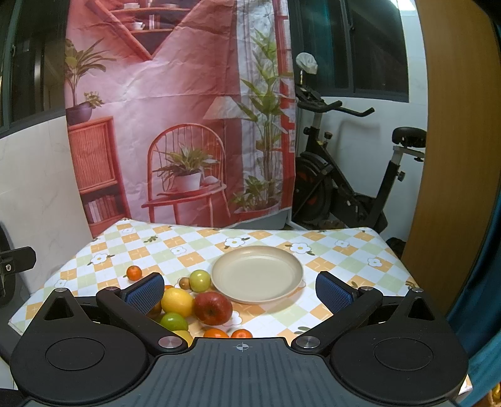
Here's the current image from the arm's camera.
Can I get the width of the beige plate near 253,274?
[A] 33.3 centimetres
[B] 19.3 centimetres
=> [B]
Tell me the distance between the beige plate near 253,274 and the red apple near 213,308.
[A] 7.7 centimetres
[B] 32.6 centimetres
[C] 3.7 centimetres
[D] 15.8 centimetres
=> [D]
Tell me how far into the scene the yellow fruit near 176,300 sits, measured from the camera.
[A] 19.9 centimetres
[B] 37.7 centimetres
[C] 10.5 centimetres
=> [B]
